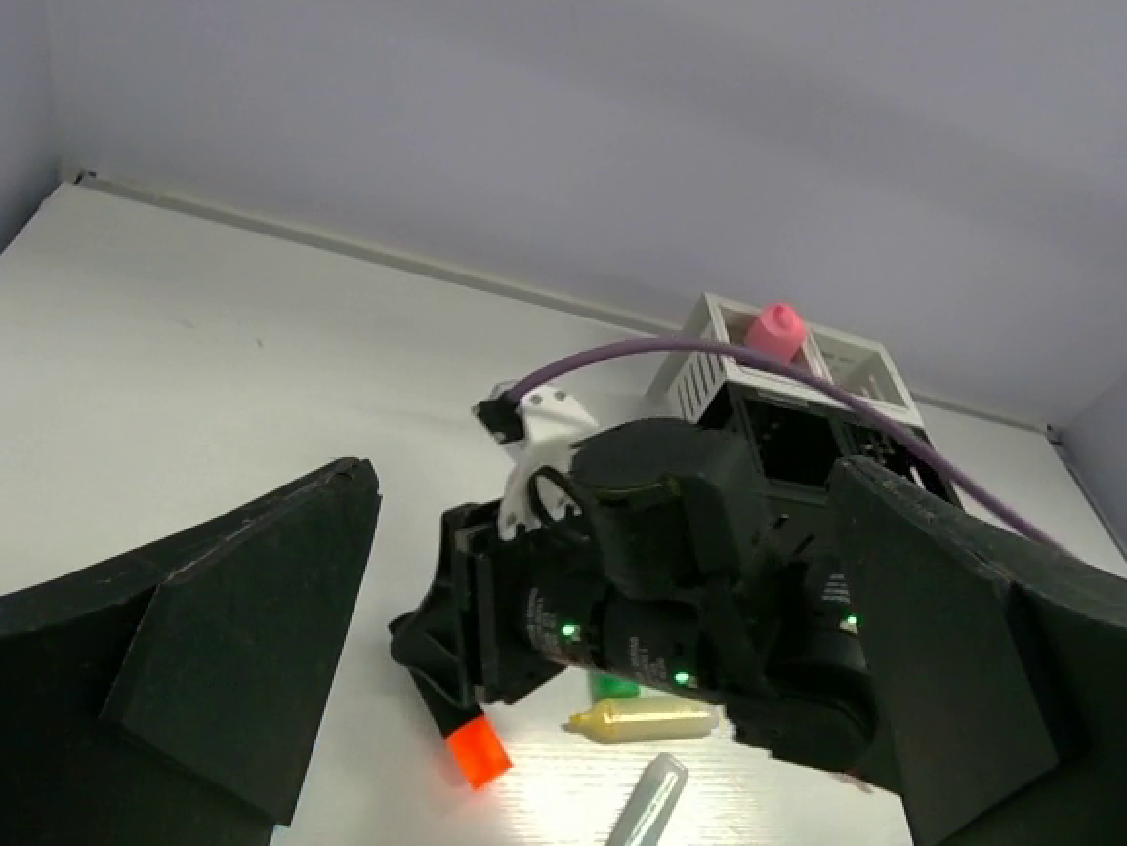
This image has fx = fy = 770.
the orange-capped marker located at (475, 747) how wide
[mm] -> I'd put it at 25 millimetres.
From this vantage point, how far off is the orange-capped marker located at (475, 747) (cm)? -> Its depth is about 40.8 centimetres.
